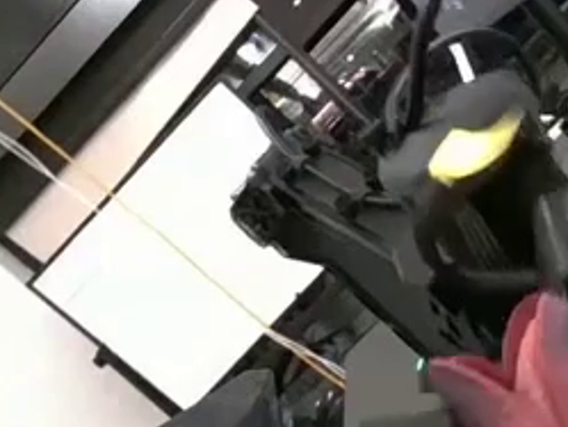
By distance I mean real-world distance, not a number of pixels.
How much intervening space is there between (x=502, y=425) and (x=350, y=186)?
0.242 meters

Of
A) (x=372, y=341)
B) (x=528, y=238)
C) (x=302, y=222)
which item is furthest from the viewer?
(x=372, y=341)

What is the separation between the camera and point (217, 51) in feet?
11.624

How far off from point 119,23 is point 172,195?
83.9 centimetres

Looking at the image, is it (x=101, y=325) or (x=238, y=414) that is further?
(x=101, y=325)

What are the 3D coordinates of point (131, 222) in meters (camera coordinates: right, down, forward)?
(-0.632, 0.045, 3.302)

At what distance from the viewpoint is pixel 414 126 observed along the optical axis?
270mm

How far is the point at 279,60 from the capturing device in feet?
11.579

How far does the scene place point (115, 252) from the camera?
10.895 feet

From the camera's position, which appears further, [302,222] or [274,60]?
[274,60]

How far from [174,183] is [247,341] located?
2.450 ft

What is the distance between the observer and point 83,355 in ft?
11.471

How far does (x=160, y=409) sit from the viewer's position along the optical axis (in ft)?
11.169

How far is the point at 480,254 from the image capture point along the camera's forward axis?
0.268 metres

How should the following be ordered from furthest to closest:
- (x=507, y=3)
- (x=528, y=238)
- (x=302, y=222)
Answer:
1. (x=507, y=3)
2. (x=302, y=222)
3. (x=528, y=238)

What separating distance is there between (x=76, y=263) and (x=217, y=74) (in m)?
1.052

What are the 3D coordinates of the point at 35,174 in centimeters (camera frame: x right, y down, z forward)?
(-111.5, -16.8, 364.3)

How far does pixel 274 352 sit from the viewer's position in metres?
3.337

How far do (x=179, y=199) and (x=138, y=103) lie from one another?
1.915 ft

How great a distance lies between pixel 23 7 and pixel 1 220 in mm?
955

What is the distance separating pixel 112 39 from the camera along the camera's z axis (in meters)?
3.573

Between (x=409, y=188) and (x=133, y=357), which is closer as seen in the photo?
(x=409, y=188)

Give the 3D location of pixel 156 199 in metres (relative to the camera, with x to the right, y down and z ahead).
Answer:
(-0.524, -0.052, 3.287)
